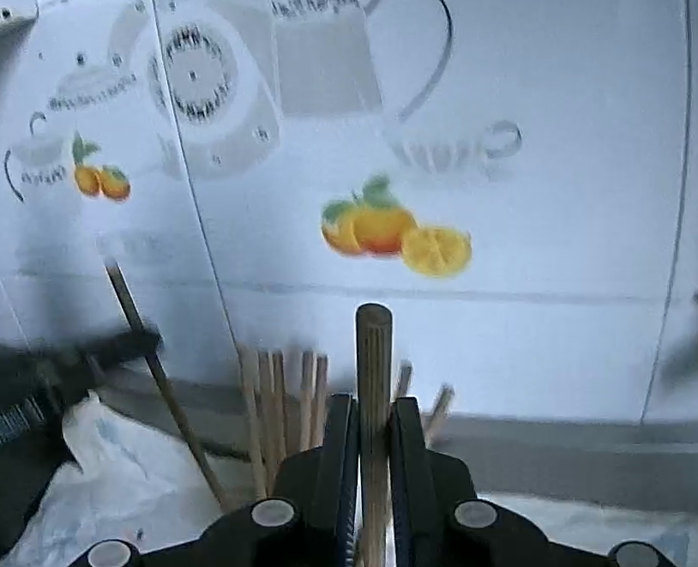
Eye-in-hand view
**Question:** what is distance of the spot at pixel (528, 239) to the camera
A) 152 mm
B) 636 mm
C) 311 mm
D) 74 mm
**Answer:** C

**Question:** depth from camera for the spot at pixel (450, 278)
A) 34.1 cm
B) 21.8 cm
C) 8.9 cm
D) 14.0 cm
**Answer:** A

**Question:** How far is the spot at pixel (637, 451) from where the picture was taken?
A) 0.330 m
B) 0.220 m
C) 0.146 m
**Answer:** A

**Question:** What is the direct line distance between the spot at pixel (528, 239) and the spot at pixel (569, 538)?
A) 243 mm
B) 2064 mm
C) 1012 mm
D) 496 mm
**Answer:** A

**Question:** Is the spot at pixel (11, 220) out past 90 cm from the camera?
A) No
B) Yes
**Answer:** A

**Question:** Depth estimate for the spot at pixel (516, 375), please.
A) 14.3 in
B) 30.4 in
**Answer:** A

